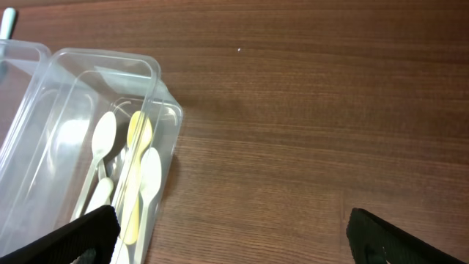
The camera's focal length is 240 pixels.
Question: What is the forward (approach-axis) distance from the jaw tips to the container near (86, 83)? Roughly is fine.
Answer: ~9 inches.

Question: how much do we translate the arm in the plane at right angles to the fingers to target the container near (86, 83)
Roughly is fine.
Answer: 7 inches to the left, 0 inches up.

Question: The spoon near (106, 127) sideways from the fingers: how far? Roughly is fine.
Answer: 6 inches to the left.

Question: What is the forward (approach-axis) distance from the jaw tips to the spoon near (106, 127)? Roughly is fine.
Answer: ~8 inches.

Question: What's the depth to the yellow utensil near (130, 210)? Roughly is fine.
Answer: ~11 inches.

Question: How far do I shift left or right to line up with the yellow utensil near (130, 210)? Roughly is fine.
Answer: 5 inches to the left.

